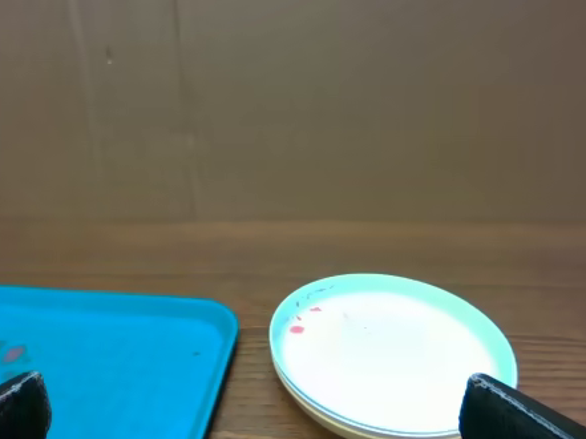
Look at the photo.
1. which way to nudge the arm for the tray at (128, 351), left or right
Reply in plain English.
Should be left.
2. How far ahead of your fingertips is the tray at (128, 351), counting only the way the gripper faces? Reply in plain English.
I'd say 0.236 m.
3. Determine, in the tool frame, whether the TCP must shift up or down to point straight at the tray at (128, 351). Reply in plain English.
You'd move down.
